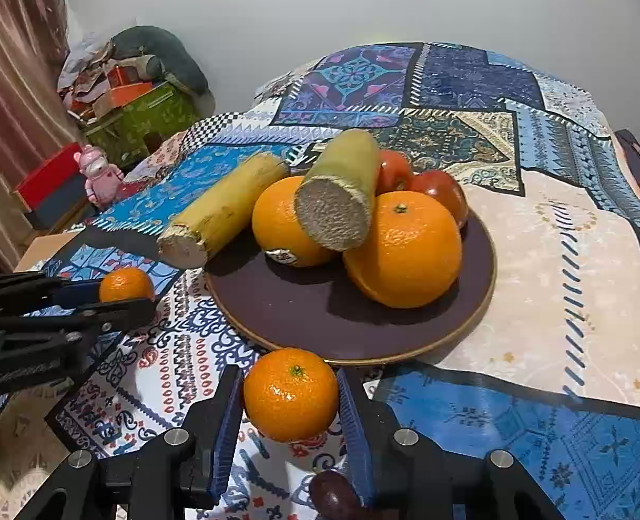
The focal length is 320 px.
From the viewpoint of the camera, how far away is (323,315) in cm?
18.4

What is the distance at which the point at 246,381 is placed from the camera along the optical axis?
4.15 inches

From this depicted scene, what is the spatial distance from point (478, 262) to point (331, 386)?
0.138m

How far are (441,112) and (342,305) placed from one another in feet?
1.187

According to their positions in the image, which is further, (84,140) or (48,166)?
(84,140)

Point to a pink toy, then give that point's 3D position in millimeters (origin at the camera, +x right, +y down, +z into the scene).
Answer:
(100,170), at (-657, -299, 805)

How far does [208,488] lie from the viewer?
57 mm

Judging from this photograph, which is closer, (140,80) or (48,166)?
(48,166)

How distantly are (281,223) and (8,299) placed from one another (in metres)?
0.181

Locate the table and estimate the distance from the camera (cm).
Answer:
(559, 264), 17.1 cm

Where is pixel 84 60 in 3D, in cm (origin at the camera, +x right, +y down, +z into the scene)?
(-128.7, -122.3, 124.5)

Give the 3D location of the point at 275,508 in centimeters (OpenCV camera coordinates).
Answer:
(-1.7, 10.7, 11.0)

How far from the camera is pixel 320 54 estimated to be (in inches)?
48.43

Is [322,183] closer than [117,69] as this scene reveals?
Yes

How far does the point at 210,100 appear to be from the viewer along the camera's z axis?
1.522m

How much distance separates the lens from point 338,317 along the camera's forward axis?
0.183m

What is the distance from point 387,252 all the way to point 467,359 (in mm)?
70

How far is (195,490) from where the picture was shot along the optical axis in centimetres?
5.6

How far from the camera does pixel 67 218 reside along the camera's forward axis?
31.87 inches
